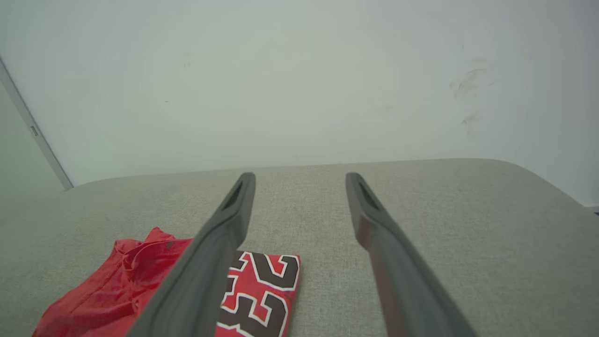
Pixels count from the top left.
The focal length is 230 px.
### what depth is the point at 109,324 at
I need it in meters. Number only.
0.195

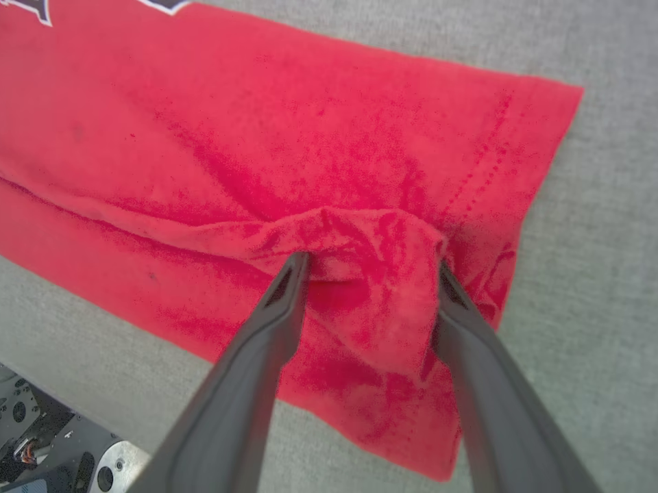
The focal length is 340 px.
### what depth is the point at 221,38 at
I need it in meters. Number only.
0.136

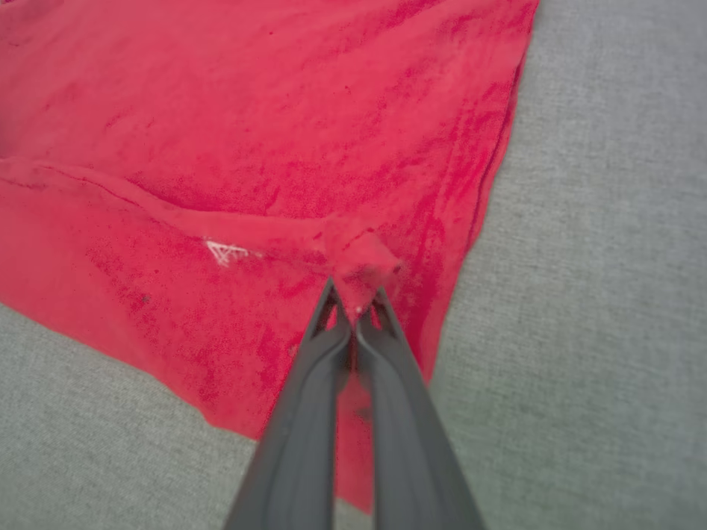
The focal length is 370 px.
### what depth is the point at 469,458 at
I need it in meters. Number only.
0.119

